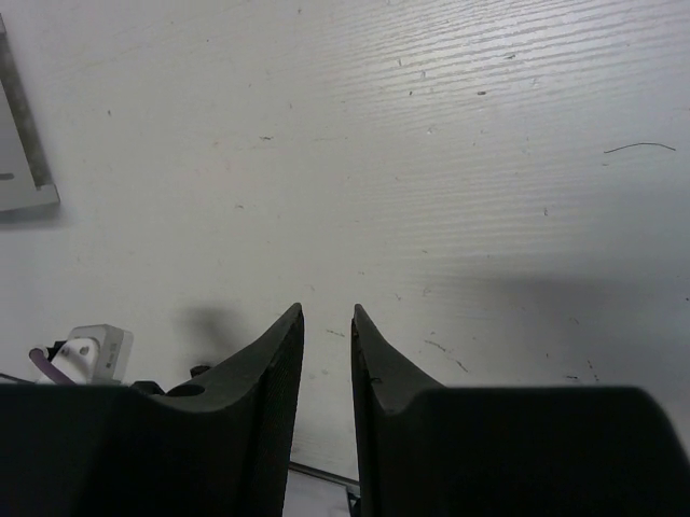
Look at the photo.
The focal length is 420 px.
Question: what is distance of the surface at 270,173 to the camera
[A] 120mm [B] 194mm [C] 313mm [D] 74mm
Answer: C

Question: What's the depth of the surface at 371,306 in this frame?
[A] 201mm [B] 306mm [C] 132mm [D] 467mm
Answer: B

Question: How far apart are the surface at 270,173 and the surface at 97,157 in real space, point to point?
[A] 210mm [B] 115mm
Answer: A

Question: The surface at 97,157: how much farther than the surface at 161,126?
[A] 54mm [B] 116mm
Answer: A

